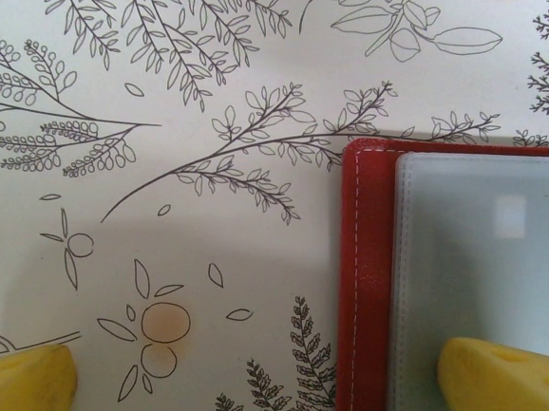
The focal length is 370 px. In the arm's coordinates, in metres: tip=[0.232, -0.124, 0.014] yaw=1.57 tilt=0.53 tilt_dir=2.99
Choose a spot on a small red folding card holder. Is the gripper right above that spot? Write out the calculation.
Small red folding card holder: pixel (370, 158)
Where the gripper would land: (255, 353)
Error right in the picture ≈ 0.030 m
Error up in the picture ≈ 0.051 m
Picture right, in the arm's axes = (cos(yaw), sin(yaw)) = (cos(1.57), sin(1.57)) = (0.001, 1.000)
Picture up, in the arm's axes = (-sin(yaw), cos(yaw)) = (-1.000, 0.001)
Move = error right × picture right + error up × picture up = 0.030 × (0.001, 1.000) + 0.051 × (-1.000, 0.001) = (-0.051, 0.030) m
New position = tip + move = (0.232, -0.124) + (-0.051, 0.030) = (0.181, -0.094) m
Length of the move = √((-0.051)² + 0.030²) = 0.059 m
Lined up (within 0.02 m)? 0.059 ≥ 0.02, so no
